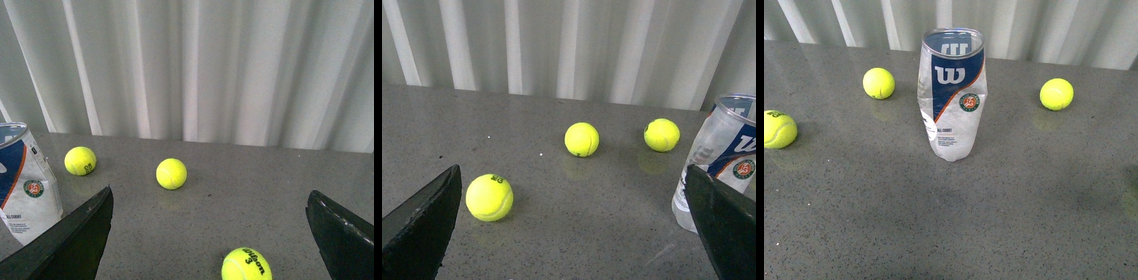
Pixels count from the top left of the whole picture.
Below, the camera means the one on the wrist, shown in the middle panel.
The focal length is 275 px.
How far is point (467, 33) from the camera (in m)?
0.678
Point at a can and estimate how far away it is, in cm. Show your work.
Position in the image: (724, 157)
Edges: (692, 146), (752, 177)
Apparent size = sqrt((752 - 692)**2 + (177 - 146)**2) = 68 px
Physical size ~ 9.1 cm
Distance = focal length * physical size / apparent size = 275 * 9.1 / 68 = 36.8 cm
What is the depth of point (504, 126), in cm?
62.4
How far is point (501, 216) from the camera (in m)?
0.385
